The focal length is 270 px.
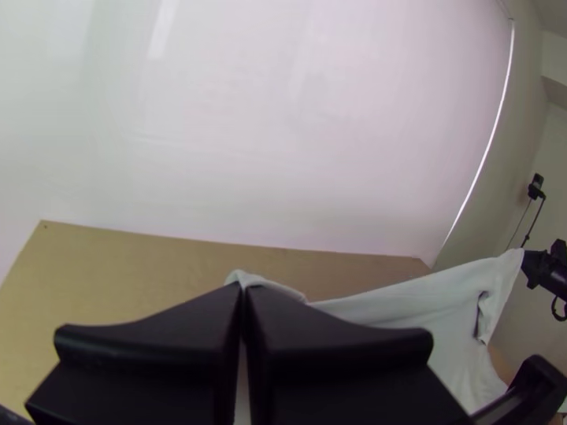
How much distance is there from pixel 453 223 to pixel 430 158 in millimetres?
443

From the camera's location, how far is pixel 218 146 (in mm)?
527

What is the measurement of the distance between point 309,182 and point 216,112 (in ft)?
0.899

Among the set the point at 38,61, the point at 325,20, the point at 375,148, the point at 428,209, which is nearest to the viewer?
the point at 38,61

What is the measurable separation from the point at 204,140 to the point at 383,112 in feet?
1.472

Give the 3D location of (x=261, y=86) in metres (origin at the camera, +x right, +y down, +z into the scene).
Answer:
(-0.037, -0.251, 0.499)

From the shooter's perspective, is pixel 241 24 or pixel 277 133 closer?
pixel 241 24

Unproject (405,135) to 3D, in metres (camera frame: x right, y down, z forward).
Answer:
(0.352, -0.214, 0.695)

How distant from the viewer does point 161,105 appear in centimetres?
44.4

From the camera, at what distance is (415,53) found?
582 mm

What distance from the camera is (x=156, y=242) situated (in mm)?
535

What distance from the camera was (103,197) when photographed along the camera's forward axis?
478 millimetres

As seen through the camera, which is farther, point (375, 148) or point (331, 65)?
point (375, 148)

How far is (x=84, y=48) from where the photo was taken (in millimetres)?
327

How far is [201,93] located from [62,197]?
37.2 cm

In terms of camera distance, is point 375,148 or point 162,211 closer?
point 162,211

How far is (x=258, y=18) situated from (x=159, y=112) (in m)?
0.269

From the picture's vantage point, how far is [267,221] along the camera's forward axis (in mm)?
659

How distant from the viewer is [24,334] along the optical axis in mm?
222

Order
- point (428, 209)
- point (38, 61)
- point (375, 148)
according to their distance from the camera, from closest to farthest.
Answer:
point (38, 61) → point (375, 148) → point (428, 209)

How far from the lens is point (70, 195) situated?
0.444 metres

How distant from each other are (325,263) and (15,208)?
0.794 meters

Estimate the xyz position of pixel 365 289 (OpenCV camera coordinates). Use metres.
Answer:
(0.212, 0.193, 0.655)
